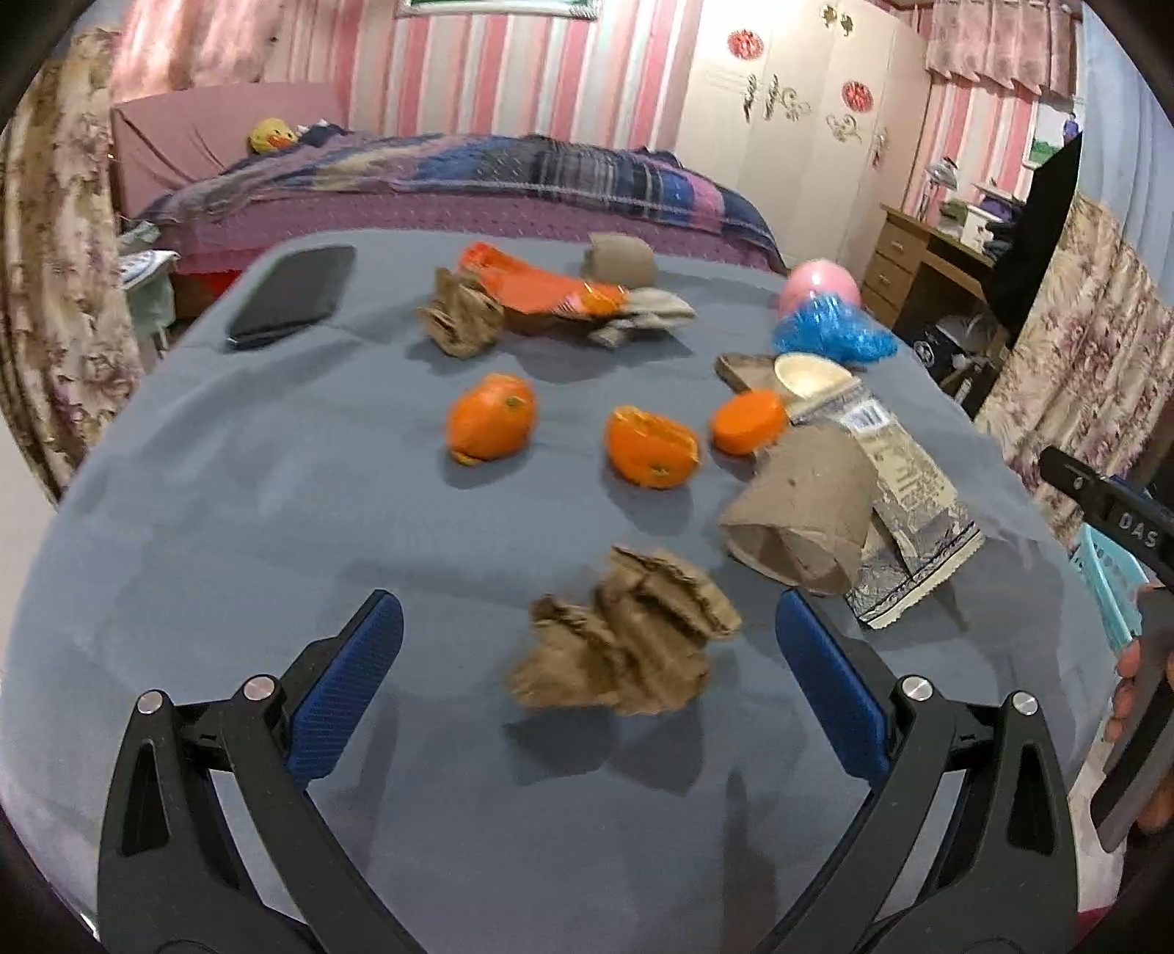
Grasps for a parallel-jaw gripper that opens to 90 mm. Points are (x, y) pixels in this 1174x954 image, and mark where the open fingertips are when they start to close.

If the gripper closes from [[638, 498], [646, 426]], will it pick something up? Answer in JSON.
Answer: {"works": true}

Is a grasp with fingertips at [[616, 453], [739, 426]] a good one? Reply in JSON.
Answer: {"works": false, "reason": "finger_hits_object"}

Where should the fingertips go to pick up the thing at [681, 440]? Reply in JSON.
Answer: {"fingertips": [[597, 426], [706, 496]]}

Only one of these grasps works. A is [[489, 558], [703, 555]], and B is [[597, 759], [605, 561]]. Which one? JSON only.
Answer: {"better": "B", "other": "slips"}

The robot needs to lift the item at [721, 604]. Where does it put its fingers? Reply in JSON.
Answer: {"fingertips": [[484, 652], [726, 647]]}

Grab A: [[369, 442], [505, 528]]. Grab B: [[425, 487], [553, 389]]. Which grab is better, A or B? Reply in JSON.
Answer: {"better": "B", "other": "misses"}

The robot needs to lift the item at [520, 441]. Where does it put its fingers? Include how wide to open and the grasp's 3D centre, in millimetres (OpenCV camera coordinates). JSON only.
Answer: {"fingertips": [[447, 399], [557, 458]], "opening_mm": 65, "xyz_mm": [-40, -18, 203]}

